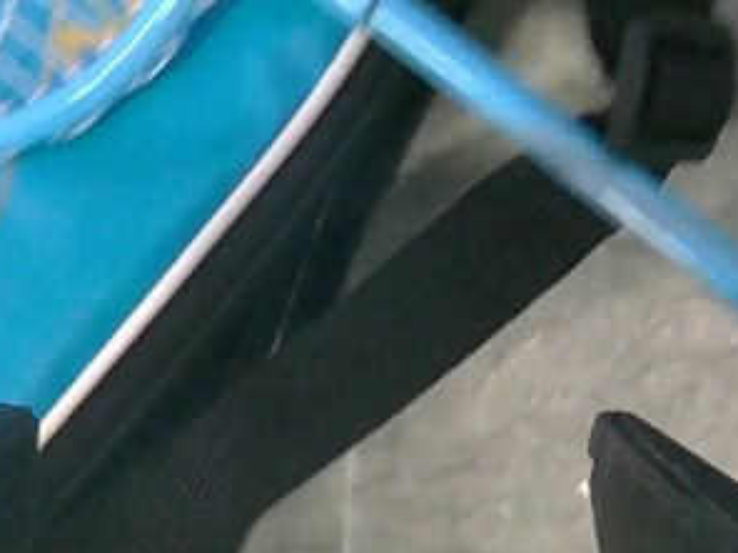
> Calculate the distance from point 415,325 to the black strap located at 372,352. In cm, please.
around 0.8 cm
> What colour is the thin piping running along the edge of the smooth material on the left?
The piping is white.
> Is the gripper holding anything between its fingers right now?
No, nothing is clearly gripped.
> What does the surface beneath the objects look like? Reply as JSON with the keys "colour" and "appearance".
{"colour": "greyish beige", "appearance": "mottled and uneven"}
